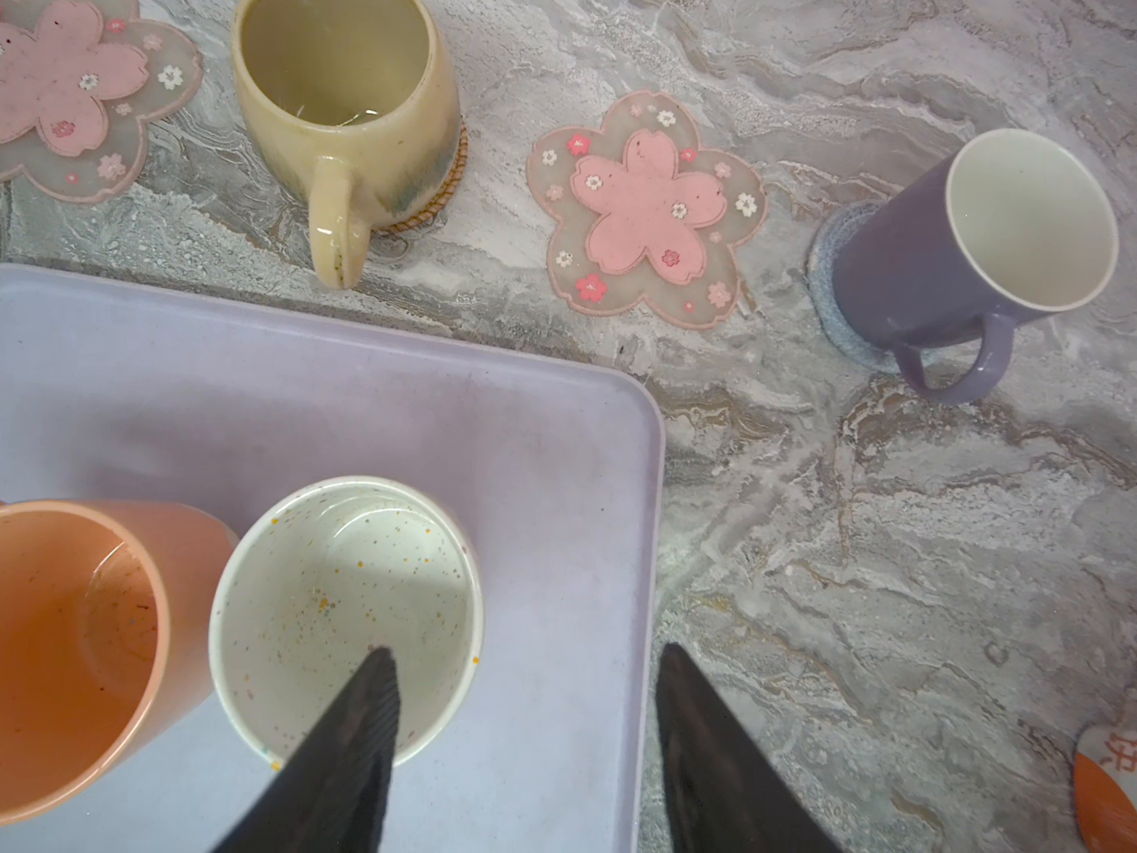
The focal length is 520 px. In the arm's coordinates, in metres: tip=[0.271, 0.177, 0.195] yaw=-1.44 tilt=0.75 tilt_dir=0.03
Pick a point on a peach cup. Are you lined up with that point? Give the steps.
Peach cup: at (14, 650)
Where the gripper would land, going straight down: (488, 591)
Gap right in the image ≈ -0.189 m
Gap up in the image ≈ -0.019 m
Image right, in the arm's axes = (cos(yaw), sin(yaw)) = (cos(-1.44), sin(-1.44)) = (0.130, -0.991)
Image up, in the arm's axes = (-sin(yaw), cos(yaw)) = (0.991, 0.130)
Move = gap right · image right + gap up · image up = -0.189 · (0.130, -0.991) + (-0.019) · (0.991, 0.130) = (-0.043, 0.185) m
New position = tip + move = (0.271, 0.177) + (-0.043, 0.185) = (0.228, 0.362) m
Length of the move = √((-0.043)² + 0.185²) = 0.190 m
Lined up (within 0.02 m)? 0.190 ≥ 0.02, so no
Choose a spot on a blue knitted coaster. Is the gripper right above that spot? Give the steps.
Blue knitted coaster: at (828, 312)
Where the gripper would land, going straight down: (488, 591)
Gap right in the image ≈ 0.206 m
Gap up in the image ≈ 0.152 m
Image right, in the arm's axes = (cos(yaw), sin(yaw)) = (cos(-1.44), sin(-1.44)) = (0.130, -0.991)
Image up, in the arm's axes = (-sin(yaw), cos(yaw)) = (0.991, 0.130)
Move = gap right · image right + gap up · image up = 0.206 · (0.130, -0.991) + 0.152 · (0.991, 0.130) = (0.177, -0.184) m
New position = tip + move = (0.271, 0.177) + (0.177, -0.184) = (0.448, -0.007) m
Length of the move = √(0.177² + (-0.184)²) = 0.255 m
Lined up (within 0.02 m)? 0.255 ≥ 0.02, so no
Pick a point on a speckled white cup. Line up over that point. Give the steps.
Speckled white cup: at (341, 602)
Where the gripper would land, going straight down: (488, 591)
Gap right in the image ≈ -0.072 m
Gap up in the image ≈ -0.005 m
Image right, in the arm's axes = (cos(yaw), sin(yaw)) = (cos(-1.44), sin(-1.44)) = (0.130, -0.991)
Image up, in the arm's axes = (-sin(yaw), cos(yaw)) = (0.991, 0.130)
Move = gap right · image right + gap up · image up = -0.072 · (0.130, -0.991) + (-0.005) · (0.991, 0.130) = (-0.014, 0.071) m
New position = tip + move = (0.271, 0.177) + (-0.014, 0.071) = (0.257, 0.248) m
Length of the move = √((-0.014)² + 0.071²) = 0.072 m
Lined up before moving (within 0.02 m)? 0.072 ≥ 0.02, so no
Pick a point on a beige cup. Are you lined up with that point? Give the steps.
Beige cup: at (341, 84)
Where the gripper would land, going straight down: (488, 591)
Gap right in the image ≈ -0.085 m
Gap up in the image ≈ 0.234 m
Image right, in the arm's axes = (cos(yaw), sin(yaw)) = (cos(-1.44), sin(-1.44)) = (0.130, -0.991)
Image up, in the arm's axes = (-sin(yaw), cos(yaw)) = (0.991, 0.130)
Move = gap right · image right + gap up · image up = -0.085 · (0.130, -0.991) + 0.234 · (0.991, 0.130) = (0.221, 0.115) m
New position = tip + move = (0.271, 0.177) + (0.221, 0.115) = (0.492, 0.292) m
Length of the move = √(0.221² + 0.115²) = 0.249 m
Lined up (within 0.02 m)? 0.249 ≥ 0.02, so no
